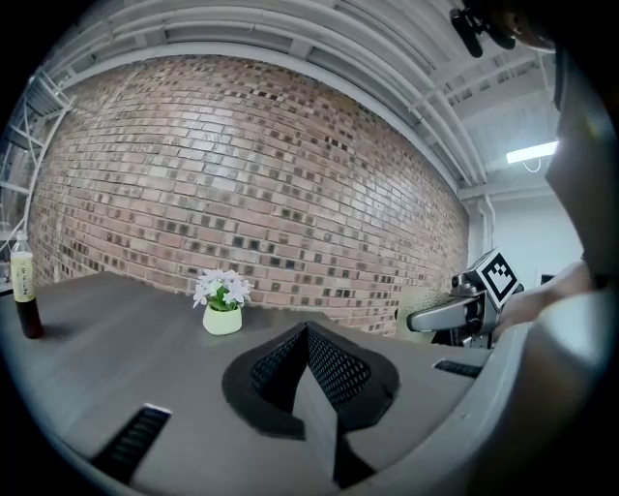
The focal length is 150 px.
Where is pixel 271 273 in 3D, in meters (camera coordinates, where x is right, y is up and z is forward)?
(-0.184, -0.133, 0.689)

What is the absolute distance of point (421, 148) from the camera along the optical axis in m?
1.214

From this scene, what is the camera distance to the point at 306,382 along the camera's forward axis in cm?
27.7

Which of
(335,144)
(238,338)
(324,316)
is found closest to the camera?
(238,338)

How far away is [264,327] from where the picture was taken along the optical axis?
497 millimetres

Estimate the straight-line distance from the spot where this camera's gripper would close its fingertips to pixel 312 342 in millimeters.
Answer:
23

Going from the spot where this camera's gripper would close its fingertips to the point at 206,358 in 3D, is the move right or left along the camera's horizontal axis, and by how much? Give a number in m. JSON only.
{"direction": "left", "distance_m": 0.260}

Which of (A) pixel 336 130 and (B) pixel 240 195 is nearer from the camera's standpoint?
(B) pixel 240 195

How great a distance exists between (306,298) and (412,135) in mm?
1931

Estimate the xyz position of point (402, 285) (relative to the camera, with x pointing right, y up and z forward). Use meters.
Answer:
(0.770, -0.320, 1.058)

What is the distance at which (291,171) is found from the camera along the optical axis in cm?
71.5

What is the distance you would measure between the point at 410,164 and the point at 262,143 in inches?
51.76

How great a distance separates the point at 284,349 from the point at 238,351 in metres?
0.388

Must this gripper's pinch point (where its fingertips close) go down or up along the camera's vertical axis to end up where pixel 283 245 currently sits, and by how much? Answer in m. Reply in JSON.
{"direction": "up", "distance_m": 0.057}

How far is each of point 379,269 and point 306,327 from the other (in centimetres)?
98.5

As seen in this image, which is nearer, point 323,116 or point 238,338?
point 238,338

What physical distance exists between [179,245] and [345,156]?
1050 mm

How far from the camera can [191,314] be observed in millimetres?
419

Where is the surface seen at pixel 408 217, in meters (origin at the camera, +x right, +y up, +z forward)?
(0.832, 0.242, 1.071)

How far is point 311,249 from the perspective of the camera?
2.501ft

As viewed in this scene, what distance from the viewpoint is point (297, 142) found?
2.370 ft

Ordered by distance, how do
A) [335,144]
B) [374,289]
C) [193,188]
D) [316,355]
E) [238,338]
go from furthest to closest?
[374,289], [335,144], [193,188], [238,338], [316,355]

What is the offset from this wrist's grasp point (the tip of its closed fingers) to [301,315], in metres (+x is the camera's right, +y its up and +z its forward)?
(-0.047, -0.293, 0.581)

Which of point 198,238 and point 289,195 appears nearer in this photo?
point 198,238

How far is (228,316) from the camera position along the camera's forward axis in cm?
39.9

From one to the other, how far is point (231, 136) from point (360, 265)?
1.040 meters

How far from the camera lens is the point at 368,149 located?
914 millimetres
